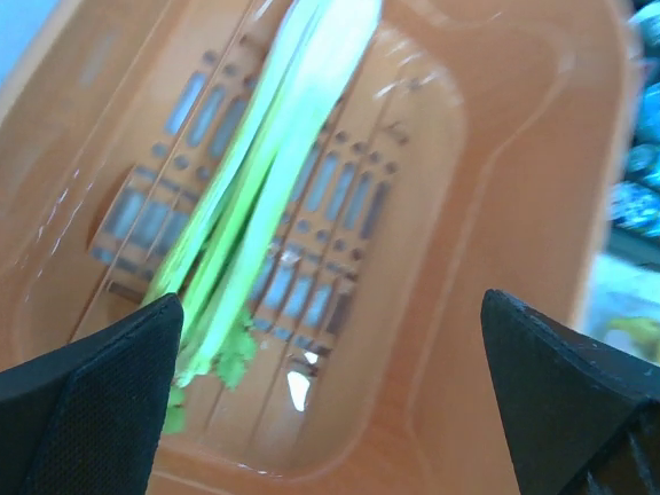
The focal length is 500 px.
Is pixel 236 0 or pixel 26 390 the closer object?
pixel 26 390

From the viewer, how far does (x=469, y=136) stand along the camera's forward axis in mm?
415

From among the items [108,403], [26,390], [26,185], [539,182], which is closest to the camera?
[26,390]

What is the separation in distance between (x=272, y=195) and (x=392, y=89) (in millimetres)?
154

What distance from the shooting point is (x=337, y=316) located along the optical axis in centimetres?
36.6

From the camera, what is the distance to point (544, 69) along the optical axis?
1.123 ft

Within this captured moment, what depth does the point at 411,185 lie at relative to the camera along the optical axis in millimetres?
402

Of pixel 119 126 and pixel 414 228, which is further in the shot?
pixel 414 228

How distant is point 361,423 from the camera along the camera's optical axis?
36.2 cm

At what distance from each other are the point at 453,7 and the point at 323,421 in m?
0.320

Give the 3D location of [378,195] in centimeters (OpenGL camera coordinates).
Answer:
(3.8, 4.1, -39.0)

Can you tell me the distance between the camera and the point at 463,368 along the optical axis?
32.3cm

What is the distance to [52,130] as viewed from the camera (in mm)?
302

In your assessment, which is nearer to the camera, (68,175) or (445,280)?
(68,175)

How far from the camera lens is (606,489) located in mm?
82

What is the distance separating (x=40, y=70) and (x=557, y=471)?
0.652 feet

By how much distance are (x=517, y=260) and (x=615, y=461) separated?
254mm

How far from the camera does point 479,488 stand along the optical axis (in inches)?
10.65

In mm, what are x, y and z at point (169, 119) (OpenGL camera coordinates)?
(-108, 86, -331)

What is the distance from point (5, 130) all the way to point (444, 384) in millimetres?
281

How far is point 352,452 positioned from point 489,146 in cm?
25.5

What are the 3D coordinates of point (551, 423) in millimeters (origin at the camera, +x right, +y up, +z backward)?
(46, -36, -102)

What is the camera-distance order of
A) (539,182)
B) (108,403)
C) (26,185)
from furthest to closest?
(539,182) → (26,185) → (108,403)
